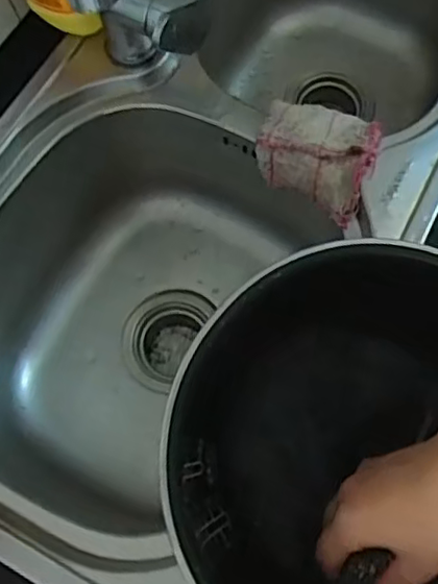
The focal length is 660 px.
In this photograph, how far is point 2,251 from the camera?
0.702 metres

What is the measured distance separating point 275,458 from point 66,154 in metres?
0.382

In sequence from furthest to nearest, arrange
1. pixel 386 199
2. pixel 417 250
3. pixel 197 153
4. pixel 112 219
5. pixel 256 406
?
pixel 112 219 → pixel 197 153 → pixel 386 199 → pixel 256 406 → pixel 417 250

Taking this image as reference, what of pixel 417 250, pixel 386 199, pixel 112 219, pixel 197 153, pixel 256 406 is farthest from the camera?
pixel 112 219

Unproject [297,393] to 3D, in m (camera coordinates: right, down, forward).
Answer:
(0.057, 0.070, 0.475)

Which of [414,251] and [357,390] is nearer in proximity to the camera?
[414,251]

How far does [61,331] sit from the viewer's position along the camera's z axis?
2.412ft

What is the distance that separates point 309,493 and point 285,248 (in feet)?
1.031

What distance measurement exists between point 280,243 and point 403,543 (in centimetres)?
39.4

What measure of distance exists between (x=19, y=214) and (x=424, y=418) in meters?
0.452

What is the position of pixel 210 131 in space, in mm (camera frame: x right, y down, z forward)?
(-8, -151, 607)

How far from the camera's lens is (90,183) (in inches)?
27.71

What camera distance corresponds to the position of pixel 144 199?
0.727 metres

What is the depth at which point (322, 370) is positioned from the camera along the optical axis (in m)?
0.477

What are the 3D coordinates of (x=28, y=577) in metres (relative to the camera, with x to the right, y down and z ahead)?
(-0.125, 0.187, 0.477)

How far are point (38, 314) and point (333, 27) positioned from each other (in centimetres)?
47.3

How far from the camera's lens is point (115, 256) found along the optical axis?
2.439 ft

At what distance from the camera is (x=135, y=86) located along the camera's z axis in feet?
1.935

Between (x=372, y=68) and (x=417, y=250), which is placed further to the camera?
(x=372, y=68)

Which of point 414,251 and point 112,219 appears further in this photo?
point 112,219

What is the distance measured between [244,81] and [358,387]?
1.479ft

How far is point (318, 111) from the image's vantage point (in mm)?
570

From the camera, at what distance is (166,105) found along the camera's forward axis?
589 mm
